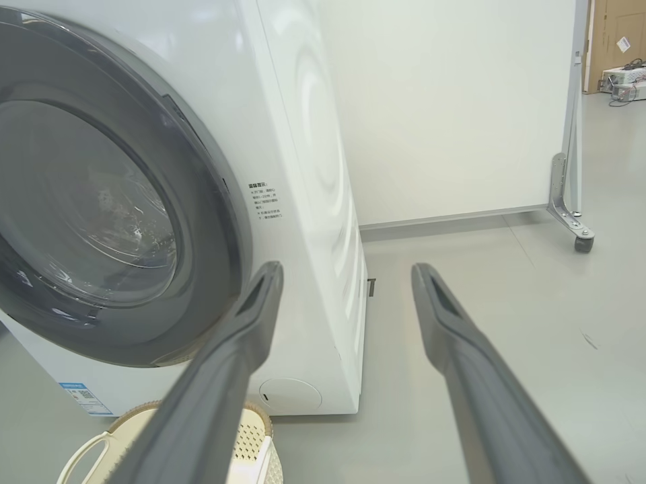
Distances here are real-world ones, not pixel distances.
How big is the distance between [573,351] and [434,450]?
328 mm

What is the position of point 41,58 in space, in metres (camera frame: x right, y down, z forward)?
(-0.259, -0.169, 0.299)

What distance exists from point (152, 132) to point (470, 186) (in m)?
0.837

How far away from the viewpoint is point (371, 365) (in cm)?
66.3

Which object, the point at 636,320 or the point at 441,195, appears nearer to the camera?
the point at 636,320

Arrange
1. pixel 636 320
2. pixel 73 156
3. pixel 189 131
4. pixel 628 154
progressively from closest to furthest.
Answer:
pixel 189 131
pixel 73 156
pixel 636 320
pixel 628 154

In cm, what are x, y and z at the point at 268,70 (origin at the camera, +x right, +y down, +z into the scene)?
(-5.2, -16.6, 31.9)

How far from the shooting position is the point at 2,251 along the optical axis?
1.483 feet

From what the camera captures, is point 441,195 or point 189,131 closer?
point 189,131

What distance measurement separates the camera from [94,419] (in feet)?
2.232

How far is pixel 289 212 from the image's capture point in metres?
0.366

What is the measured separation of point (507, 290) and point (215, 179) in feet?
2.352

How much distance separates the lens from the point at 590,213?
3.174ft

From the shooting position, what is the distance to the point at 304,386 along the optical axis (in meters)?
0.520

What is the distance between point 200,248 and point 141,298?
0.157m

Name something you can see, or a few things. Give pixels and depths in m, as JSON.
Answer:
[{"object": "white partition panel", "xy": [456, 101], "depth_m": 0.807}]

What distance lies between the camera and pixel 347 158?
0.922 meters

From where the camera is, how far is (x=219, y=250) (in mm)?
370
